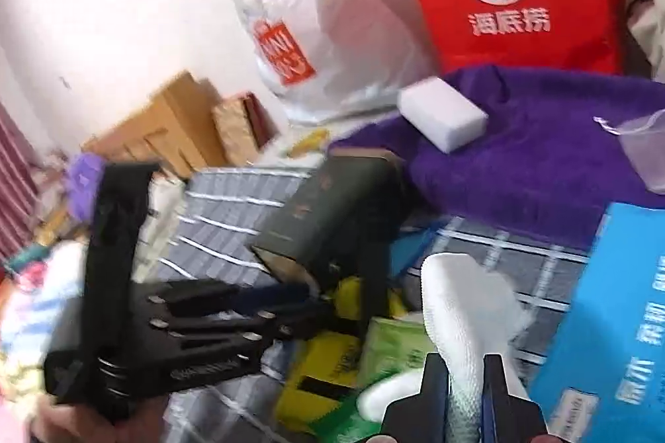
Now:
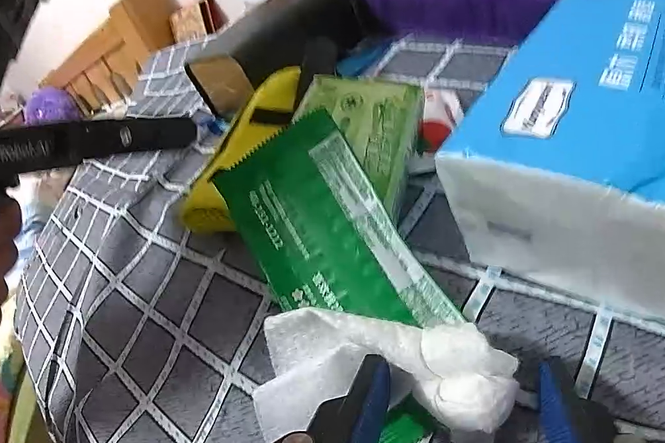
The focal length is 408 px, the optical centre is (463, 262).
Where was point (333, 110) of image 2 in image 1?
[399, 365]
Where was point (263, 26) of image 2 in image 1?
[321, 223]
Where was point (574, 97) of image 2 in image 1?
[596, 414]
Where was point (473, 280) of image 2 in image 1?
out of view
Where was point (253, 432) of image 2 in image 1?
out of view
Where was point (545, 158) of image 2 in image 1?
out of view
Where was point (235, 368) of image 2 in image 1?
out of view
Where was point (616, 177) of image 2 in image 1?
out of view
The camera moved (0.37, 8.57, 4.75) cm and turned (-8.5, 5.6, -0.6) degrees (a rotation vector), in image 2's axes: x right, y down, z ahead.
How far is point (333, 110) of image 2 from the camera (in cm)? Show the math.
In image 1: (399, 365)
Lens distortion: too large to triangulate
Estimated depth ≈ 15.9 cm
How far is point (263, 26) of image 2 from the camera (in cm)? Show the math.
In image 1: (321, 223)
Lens distortion: too large to triangulate
Estimated depth ≈ 21.0 cm
